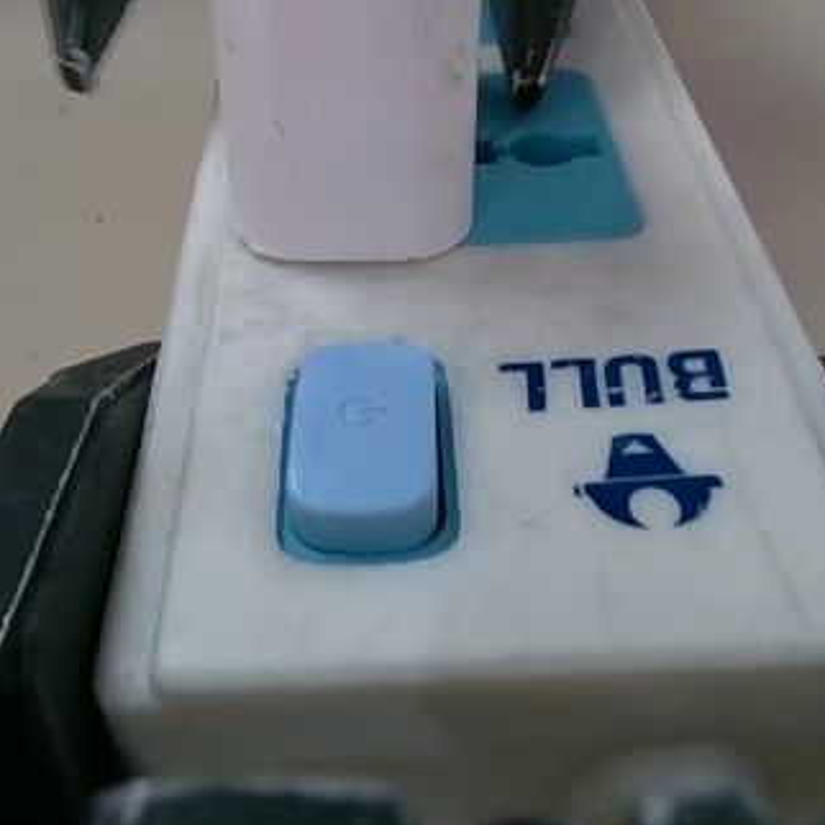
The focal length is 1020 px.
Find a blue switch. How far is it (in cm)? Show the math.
Position in the image: (359, 475)
Opposite edges: (288, 449), (436, 449)
Size in the image = 436 - 288 = 148 px
True size ≈ 1.1 cm
Distance = focal length · true size / size in the image = 1020 · 1.1 / 148 = 7.6 cm
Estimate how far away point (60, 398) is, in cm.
7.7
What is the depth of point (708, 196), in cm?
10.1
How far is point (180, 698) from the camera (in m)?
0.062
